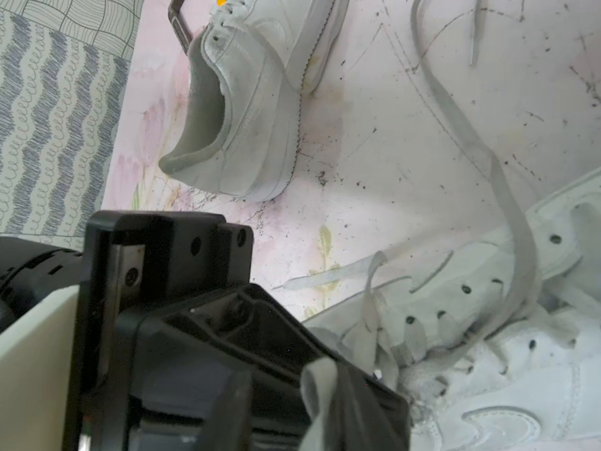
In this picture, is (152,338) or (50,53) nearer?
(152,338)

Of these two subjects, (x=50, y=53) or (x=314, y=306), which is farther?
(x=50, y=53)

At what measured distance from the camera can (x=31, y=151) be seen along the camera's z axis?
0.616m

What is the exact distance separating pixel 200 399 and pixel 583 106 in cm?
23.6

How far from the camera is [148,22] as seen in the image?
1.993 feet

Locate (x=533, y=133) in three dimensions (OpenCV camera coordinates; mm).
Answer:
(141, -52, 213)

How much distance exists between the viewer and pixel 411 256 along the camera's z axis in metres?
0.261

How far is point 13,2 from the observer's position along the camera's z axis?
0.538 meters

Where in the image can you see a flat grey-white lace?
(316, 434)

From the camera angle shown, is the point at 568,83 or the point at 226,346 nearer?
the point at 226,346

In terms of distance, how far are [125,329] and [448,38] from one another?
0.869ft

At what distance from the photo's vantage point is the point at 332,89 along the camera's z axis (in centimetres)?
31.8

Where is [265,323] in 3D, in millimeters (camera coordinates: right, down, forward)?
(-14, 36, 146)

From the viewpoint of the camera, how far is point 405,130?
0.879 ft

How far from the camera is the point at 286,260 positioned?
34.3cm

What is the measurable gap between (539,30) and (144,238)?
0.821ft

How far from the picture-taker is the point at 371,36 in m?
0.292

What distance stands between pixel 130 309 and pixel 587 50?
26.1 centimetres
